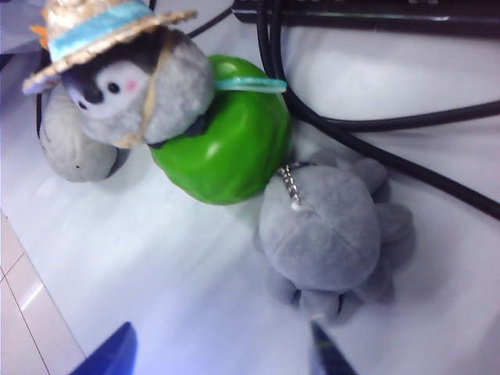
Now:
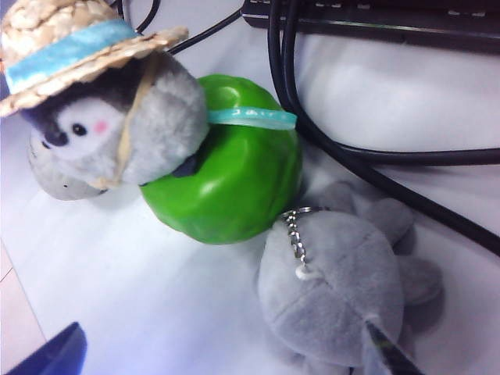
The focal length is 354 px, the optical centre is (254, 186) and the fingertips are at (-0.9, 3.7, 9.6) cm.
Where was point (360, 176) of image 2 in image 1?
[341, 141]
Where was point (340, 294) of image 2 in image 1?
[327, 222]
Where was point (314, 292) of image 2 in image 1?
[307, 223]
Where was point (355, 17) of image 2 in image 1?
[332, 9]
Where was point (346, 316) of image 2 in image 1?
[333, 239]
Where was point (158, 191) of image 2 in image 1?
[171, 154]
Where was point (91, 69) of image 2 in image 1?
[128, 33]
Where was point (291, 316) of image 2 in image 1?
[288, 244]
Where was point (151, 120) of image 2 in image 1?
[173, 78]
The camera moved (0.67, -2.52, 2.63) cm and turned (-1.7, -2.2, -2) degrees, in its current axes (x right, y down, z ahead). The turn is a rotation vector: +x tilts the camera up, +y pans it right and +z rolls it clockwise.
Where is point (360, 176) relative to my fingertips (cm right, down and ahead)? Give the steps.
Same point in image 1: (341, 141)
Lens distortion: small
Corrected for the turn = (341, 141) rotated by (1.7, 2.2, 2) degrees = (358, 133)
Shift in y = 133 − 176 = -43 px
Pixels from centre = 133 − 186 = -53 px
Depth = (focal length × move down − pixels from centre × move ahead) ÷ shift = (354 × (-2.52) − (-53) × 2.63) ÷ (-43) = (-892.08 − (-139.39)) ÷ (-43) = -752.69 ÷ (-43) = 17.5 cm
Right of the camera = (x − centre x) × depth ÷ focal length = (360 − 254) × 17.5 ÷ 354 = 5.2 cm
Down from the camera = (y − centre y) × depth ÷ focal length = (176 − 186) × 17.5 ÷ 354 = -0.5 cm
From the fingertips = (right, down, depth) − fingertips = (5.2, -0.5, 17.5) − (-0.9, 3.7, 9.6) = (6.1, -4.2, 7.9) cm
Would closing now pinch that exact spot? no
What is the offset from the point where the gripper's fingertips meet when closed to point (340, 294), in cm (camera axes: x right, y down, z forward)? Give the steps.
Same point in image 1: (327, 222)
Lens distortion: small
Corrected for the turn = (327, 222) rotated by (1.7, 2.2, 2) degrees = (340, 214)
Shift in y = 214 − 294 = -80 px
Pixels from centre = 214 − 186 = 28 px
Depth = (focal length × move down − pixels from centre × move ahead) ÷ shift = (354 × (-2.52) − 28 × 2.63) ÷ (-80) = (-892.08 − 73.64) ÷ (-80) = -965.72 ÷ (-80) = 12.1 cm
Right of the camera = (x − centre x) × depth ÷ focal length = (340 − 254) × 12.1 ÷ 354 = 2.9 cm
Down from the camera = (y − centre y) × depth ÷ focal length = (294 − 186) × 12.1 ÷ 354 = 3.7 cm
From the fingertips = (right, down, depth) − fingertips = (2.9, 3.7, 12.1) − (-0.9, 3.7, 9.6) = (3.8, 0.0, 2.5) cm
Would closing now pinch that exact spot? no
